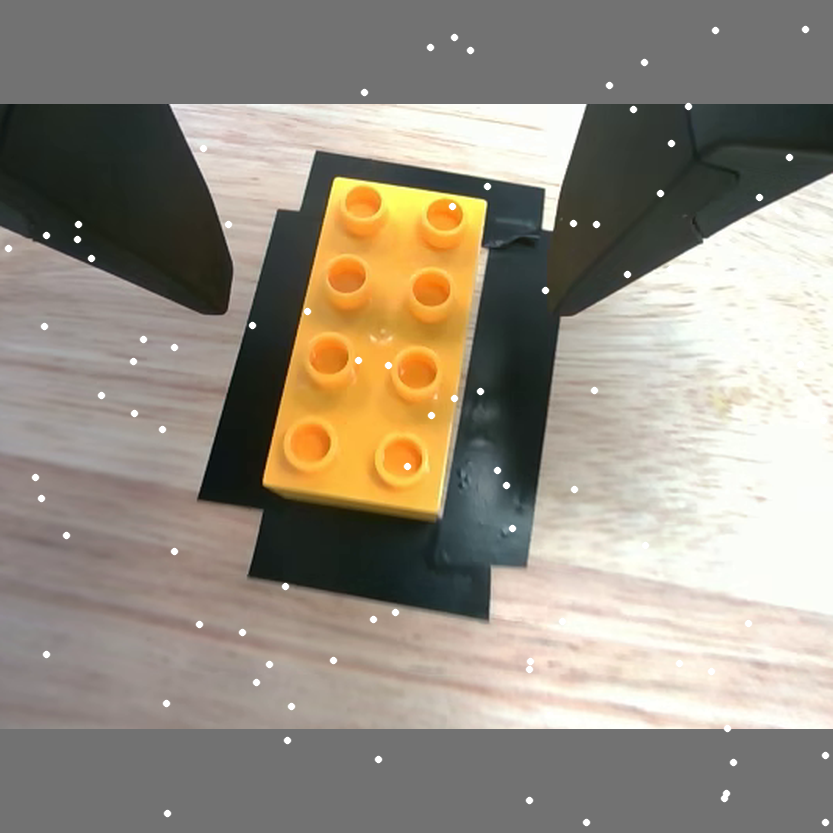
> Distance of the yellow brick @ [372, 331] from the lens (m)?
0.119m, roughly.
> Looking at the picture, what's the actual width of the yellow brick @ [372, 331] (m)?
Somewhere near 0.032m.
